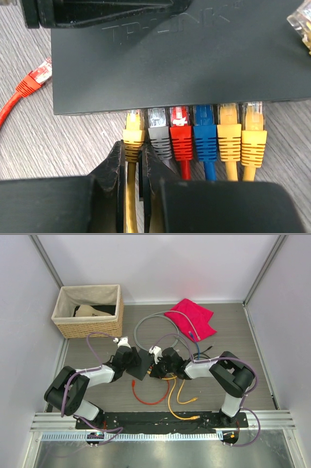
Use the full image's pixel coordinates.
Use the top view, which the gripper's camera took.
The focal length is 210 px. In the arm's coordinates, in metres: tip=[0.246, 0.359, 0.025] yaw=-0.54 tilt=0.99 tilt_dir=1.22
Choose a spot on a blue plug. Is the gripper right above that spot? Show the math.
Blue plug: pixel (205, 134)
Where the gripper would land: (135, 147)
Error right in the image ≈ 0.047 m
Error up in the image ≈ 0.009 m
Image right, in the arm's axes = (cos(yaw), sin(yaw)) = (cos(-0.54), sin(-0.54)) = (0.858, -0.514)
Image up, in the arm's axes = (-sin(yaw), cos(yaw)) = (0.514, 0.858)
Move = error right × image right + error up × image up = 0.047 × (0.858, -0.514) + 0.009 × (0.514, 0.858) = (0.045, -0.016) m
Target = tip + move = (0.246, 0.359) + (0.045, -0.016) = (0.291, 0.343) m
Length of the move = √(0.045² + (-0.016)²) = 0.048 m
Lined up (within 0.02 m)? 0.048 ≥ 0.02, so no
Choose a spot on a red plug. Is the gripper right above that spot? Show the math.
Red plug: pixel (180, 134)
Where the gripper would land: (135, 147)
Error right in the image ≈ 0.032 m
Error up in the image ≈ 0.009 m
Image right, in the arm's axes = (cos(yaw), sin(yaw)) = (cos(-0.54), sin(-0.54)) = (0.858, -0.514)
Image up, in the arm's axes = (-sin(yaw), cos(yaw)) = (0.514, 0.858)
Move = error right × image right + error up × image up = 0.032 × (0.858, -0.514) + 0.009 × (0.514, 0.858) = (0.032, -0.009) m
Target = tip + move = (0.246, 0.359) + (0.032, -0.009) = (0.278, 0.350) m
Length of the move = √(0.032² + (-0.009)²) = 0.033 m
Lined up (within 0.02 m)? 0.033 ≥ 0.02, so no
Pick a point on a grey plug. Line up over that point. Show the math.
Grey plug: pixel (158, 130)
Where the gripper would land: (135, 147)
Error right in the image ≈ 0.018 m
Error up in the image ≈ 0.011 m
Image right, in the arm's axes = (cos(yaw), sin(yaw)) = (cos(-0.54), sin(-0.54)) = (0.858, -0.514)
Image up, in the arm's axes = (-sin(yaw), cos(yaw)) = (0.514, 0.858)
Move = error right × image right + error up × image up = 0.018 × (0.858, -0.514) + 0.011 × (0.514, 0.858) = (0.021, 0.000) m
Target = tip + move = (0.246, 0.359) + (0.021, 0.000) = (0.267, 0.359) m
Length of the move = √(0.021² + 0.000²) = 0.021 m
Already lined up (within 0.02 m)? 0.021 ≥ 0.02, so no
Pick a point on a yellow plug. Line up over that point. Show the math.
Yellow plug: pixel (134, 130)
Where the gripper would land: (135, 147)
Error right in the image ≈ 0.003 m
Error up in the image ≈ 0.011 m
Image right, in the arm's axes = (cos(yaw), sin(yaw)) = (cos(-0.54), sin(-0.54)) = (0.858, -0.514)
Image up, in the arm's axes = (-sin(yaw), cos(yaw)) = (0.514, 0.858)
Move = error right × image right + error up × image up = 0.003 × (0.858, -0.514) + 0.011 × (0.514, 0.858) = (0.008, 0.008) m
Target = tip + move = (0.246, 0.359) + (0.008, 0.008) = (0.254, 0.367) m
Length of the move = √(0.008² + 0.008²) = 0.011 m
Already lined up (within 0.02 m)? 0.011 < 0.02, so yes
